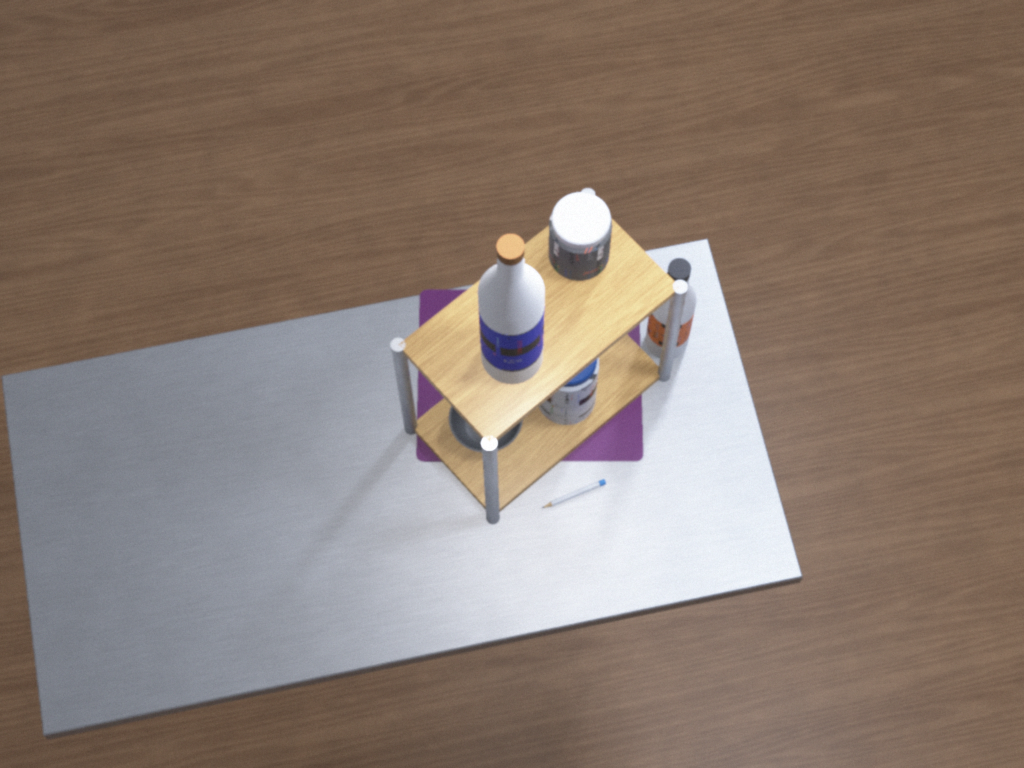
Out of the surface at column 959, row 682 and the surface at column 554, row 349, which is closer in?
the surface at column 554, row 349
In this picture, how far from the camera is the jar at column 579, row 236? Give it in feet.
~7.3 feet
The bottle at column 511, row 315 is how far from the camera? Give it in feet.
~6.8 feet
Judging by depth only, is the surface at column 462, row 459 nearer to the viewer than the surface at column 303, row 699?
yes
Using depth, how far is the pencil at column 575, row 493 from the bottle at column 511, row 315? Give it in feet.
~1.6 feet
